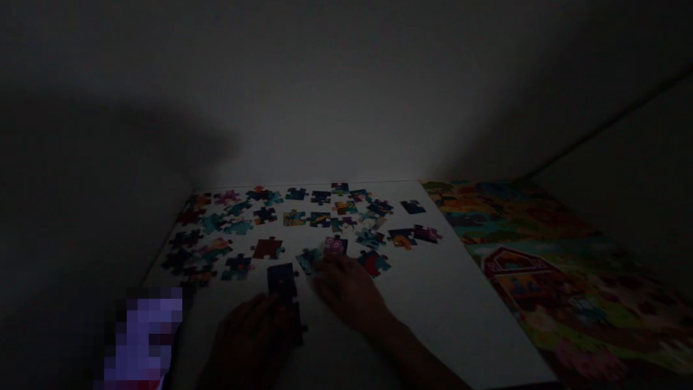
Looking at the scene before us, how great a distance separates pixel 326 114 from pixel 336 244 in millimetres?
439

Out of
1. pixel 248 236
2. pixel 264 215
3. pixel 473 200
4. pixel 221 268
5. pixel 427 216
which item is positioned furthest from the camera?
pixel 473 200

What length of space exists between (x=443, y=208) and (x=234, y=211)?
48.9 centimetres

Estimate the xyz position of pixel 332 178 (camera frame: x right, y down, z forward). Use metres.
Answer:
(-0.039, -0.060, 0.539)

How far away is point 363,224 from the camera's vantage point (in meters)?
0.451

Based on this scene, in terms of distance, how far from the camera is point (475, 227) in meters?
0.484

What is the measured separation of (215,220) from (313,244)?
0.743 feet

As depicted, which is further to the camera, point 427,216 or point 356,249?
point 427,216

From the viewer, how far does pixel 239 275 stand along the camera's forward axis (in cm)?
34.4

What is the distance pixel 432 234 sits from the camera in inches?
17.88

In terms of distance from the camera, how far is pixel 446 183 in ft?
1.917

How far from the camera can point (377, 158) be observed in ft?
1.852

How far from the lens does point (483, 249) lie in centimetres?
44.4

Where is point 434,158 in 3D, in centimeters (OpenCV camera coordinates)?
(24.3, -13.8, 59.1)

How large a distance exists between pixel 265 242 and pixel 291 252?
0.060 meters

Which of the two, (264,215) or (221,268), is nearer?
(221,268)

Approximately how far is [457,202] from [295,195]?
39.9cm

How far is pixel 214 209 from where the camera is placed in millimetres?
434

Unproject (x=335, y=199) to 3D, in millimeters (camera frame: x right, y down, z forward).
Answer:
(-28, 13, 495)

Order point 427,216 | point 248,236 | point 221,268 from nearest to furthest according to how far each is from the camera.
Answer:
point 221,268 → point 248,236 → point 427,216

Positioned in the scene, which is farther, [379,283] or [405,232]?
[405,232]

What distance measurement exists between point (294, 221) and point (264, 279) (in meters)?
0.147

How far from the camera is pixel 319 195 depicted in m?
0.498
